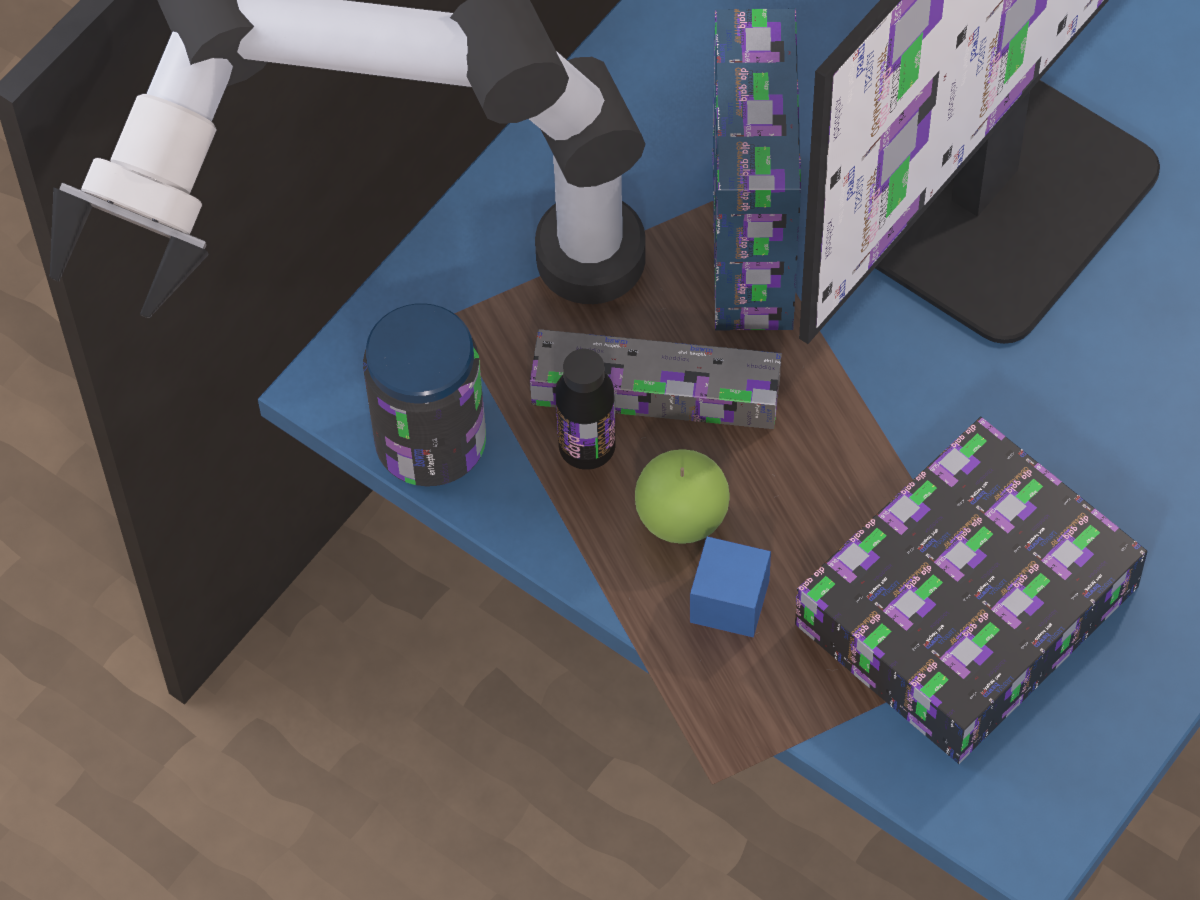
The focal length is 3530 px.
**Question:** What is the depth value of the monitor seen at column 974, row 128?
[1] 258 centimetres
[2] 125 centimetres
**Answer:** [1]

**Question:** Need depth of the bottle seen at column 585, row 411 from the camera.
[1] 1007 centimetres
[2] 259 centimetres
[3] 510 centimetres
**Answer:** [2]

**Question:** What distance separates the box seen at column 668, row 378 from the camera?
[1] 528 centimetres
[2] 265 centimetres
**Answer:** [2]

**Question:** Could you work out the distance between the monitor seen at column 974, row 128 and the box seen at column 668, row 378?
[1] 19 centimetres
[2] 30 centimetres
[3] 12 centimetres
[4] 8 centimetres
**Answer:** [2]

